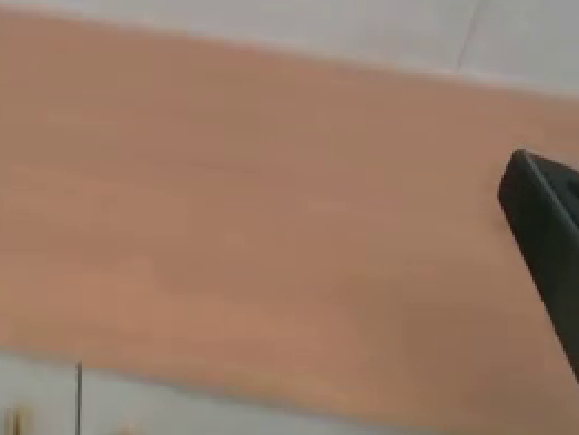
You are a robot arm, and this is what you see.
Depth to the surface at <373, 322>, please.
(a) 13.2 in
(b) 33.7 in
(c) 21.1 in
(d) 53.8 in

c

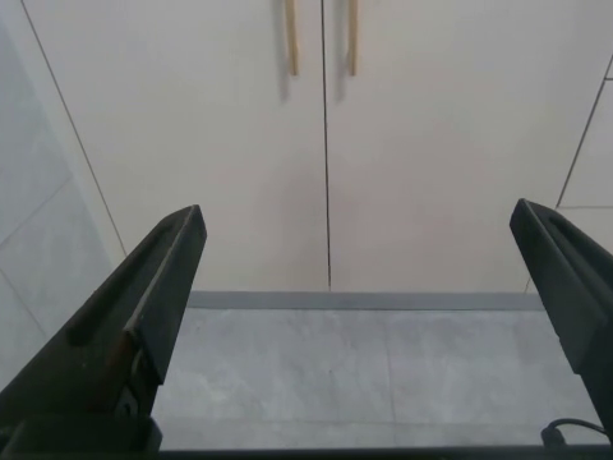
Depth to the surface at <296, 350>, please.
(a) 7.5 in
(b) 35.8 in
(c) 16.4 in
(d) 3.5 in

b

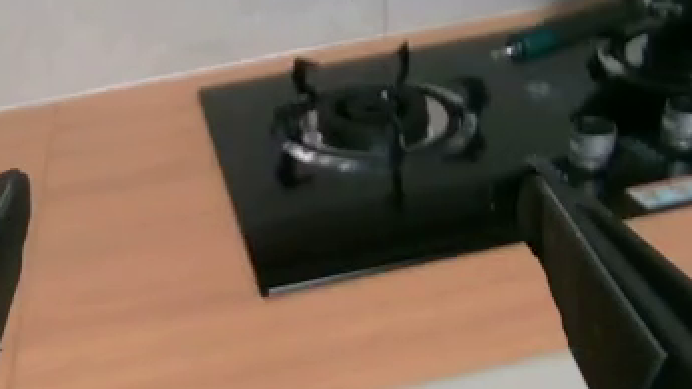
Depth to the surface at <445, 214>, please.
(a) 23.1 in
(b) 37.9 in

a

